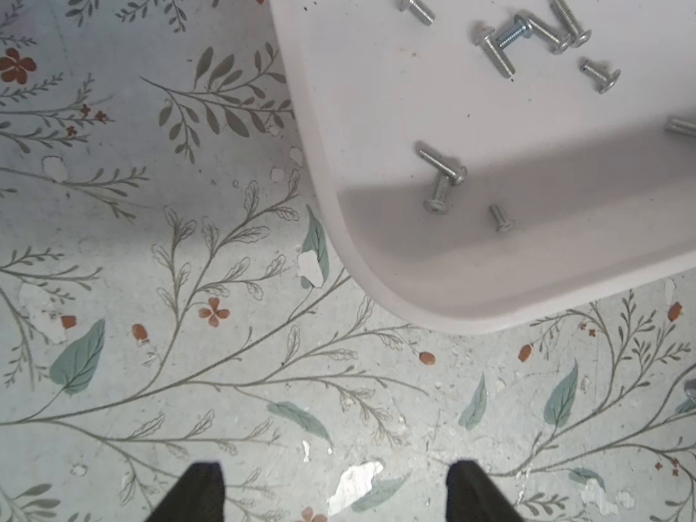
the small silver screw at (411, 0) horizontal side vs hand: right
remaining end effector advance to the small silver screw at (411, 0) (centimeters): 15.6
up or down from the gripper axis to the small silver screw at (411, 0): up
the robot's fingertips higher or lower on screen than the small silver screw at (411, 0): lower
